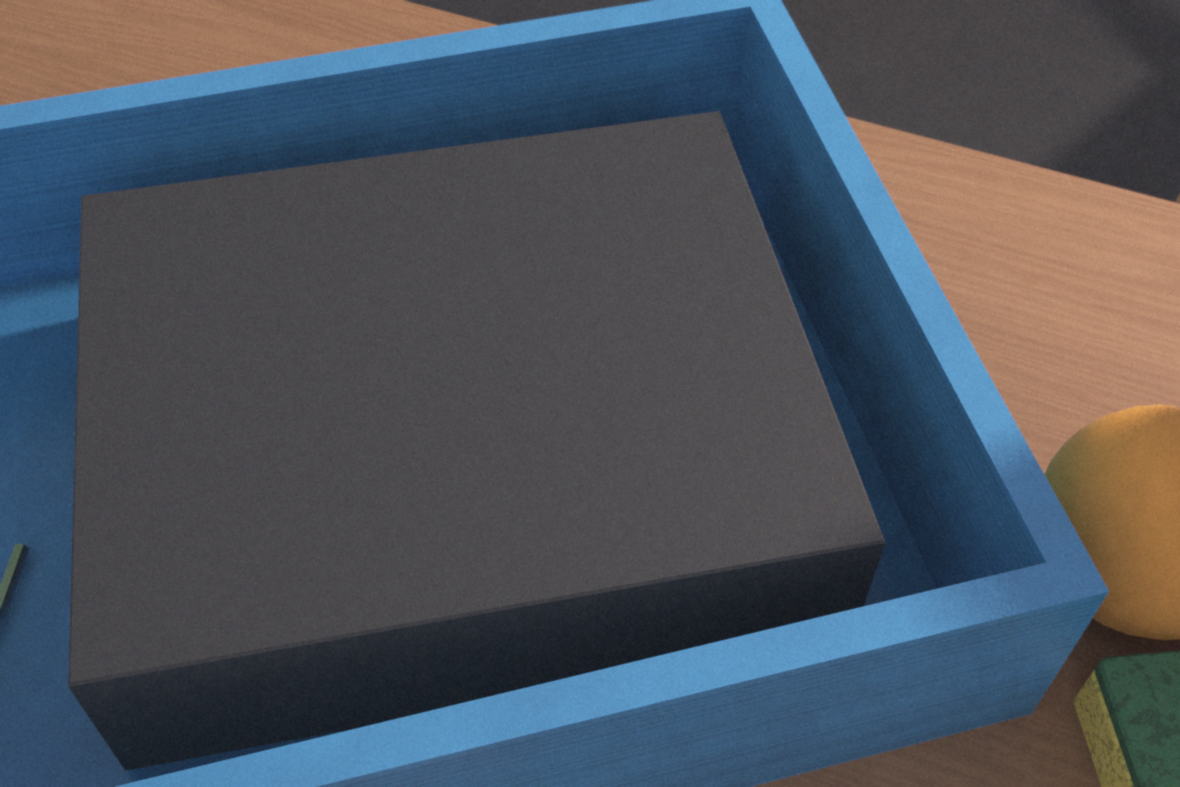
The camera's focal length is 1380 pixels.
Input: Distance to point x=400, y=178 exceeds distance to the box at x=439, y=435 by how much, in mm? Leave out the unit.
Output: 63
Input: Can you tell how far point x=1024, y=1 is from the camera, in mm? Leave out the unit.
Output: 2082
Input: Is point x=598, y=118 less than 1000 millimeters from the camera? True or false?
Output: True
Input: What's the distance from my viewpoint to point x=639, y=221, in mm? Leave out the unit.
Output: 450
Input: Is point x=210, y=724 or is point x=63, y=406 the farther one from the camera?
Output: point x=63, y=406
